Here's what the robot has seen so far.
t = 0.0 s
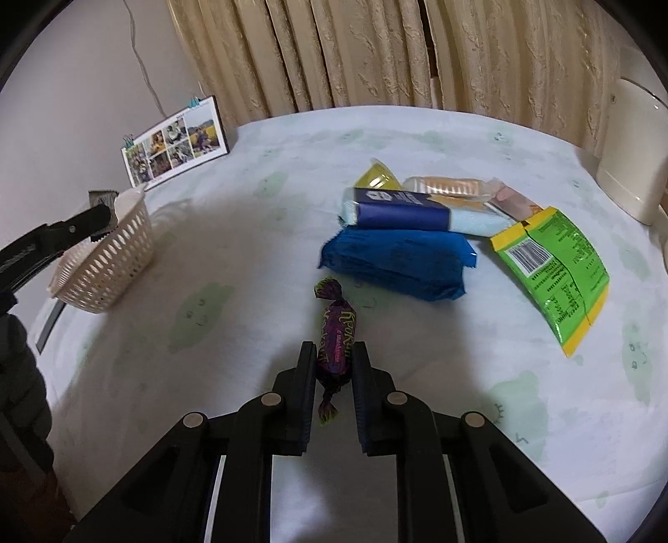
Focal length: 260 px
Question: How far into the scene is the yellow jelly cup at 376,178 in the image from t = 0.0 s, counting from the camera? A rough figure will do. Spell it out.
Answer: twenty centimetres

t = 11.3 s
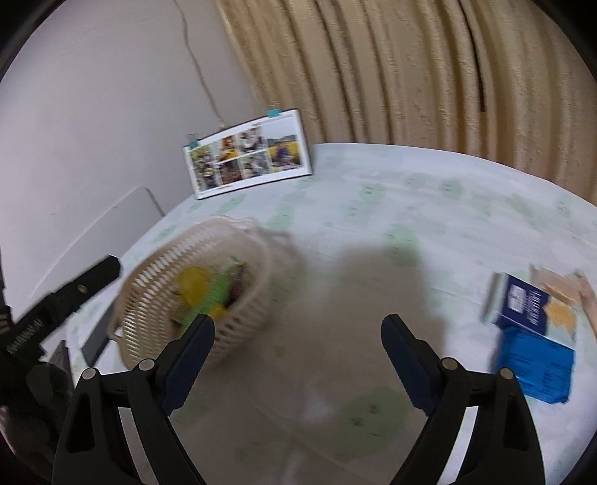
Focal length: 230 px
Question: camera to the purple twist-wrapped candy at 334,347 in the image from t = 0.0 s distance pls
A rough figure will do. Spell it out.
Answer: twelve centimetres

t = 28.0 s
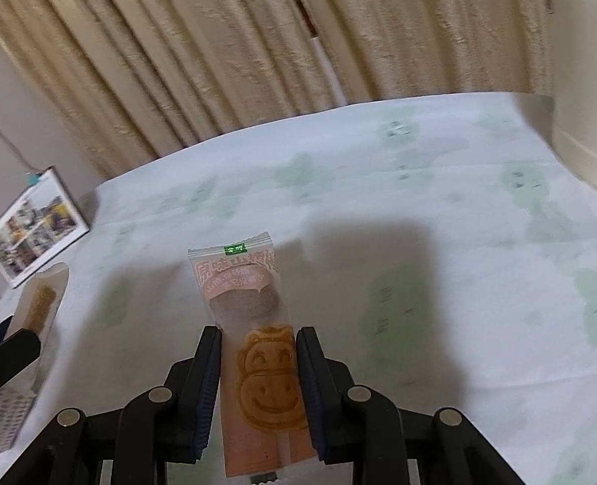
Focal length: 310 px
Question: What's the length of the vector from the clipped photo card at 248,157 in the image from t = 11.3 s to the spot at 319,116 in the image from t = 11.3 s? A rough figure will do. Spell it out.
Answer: sixty centimetres

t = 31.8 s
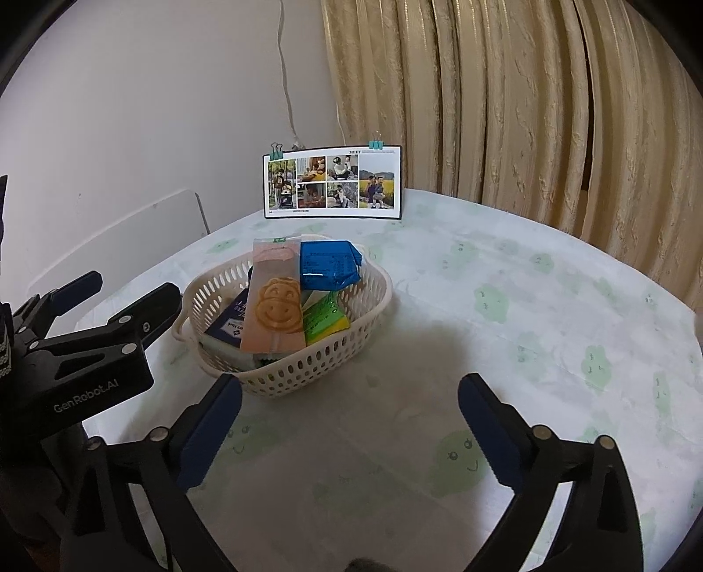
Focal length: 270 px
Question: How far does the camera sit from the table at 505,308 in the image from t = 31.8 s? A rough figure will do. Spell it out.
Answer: twenty-eight centimetres

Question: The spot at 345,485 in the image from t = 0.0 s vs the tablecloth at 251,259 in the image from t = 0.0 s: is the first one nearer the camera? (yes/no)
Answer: yes

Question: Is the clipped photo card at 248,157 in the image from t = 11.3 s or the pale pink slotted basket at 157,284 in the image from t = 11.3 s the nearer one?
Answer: the pale pink slotted basket

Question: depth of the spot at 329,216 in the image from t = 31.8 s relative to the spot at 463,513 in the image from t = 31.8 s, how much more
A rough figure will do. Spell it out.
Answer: thirty-nine centimetres

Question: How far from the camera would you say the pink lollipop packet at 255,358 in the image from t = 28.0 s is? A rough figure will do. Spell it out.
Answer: eleven centimetres

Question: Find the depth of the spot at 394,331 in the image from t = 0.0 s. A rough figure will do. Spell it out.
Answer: fourteen centimetres

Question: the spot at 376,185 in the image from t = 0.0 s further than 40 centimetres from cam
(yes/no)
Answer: no

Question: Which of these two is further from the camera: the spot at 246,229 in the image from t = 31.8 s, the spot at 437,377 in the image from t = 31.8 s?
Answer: the spot at 246,229 in the image from t = 31.8 s

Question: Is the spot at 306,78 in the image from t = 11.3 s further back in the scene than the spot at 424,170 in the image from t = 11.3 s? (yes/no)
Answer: yes

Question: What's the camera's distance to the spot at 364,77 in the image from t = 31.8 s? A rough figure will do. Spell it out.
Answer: eighty-six centimetres

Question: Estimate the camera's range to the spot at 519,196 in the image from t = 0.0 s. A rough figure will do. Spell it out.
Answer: eighteen centimetres

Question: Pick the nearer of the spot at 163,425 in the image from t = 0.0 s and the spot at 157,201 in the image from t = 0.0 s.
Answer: the spot at 163,425 in the image from t = 0.0 s

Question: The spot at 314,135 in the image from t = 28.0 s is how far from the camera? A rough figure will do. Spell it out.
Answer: thirty-four centimetres

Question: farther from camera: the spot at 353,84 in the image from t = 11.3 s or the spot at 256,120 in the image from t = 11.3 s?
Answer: the spot at 353,84 in the image from t = 11.3 s

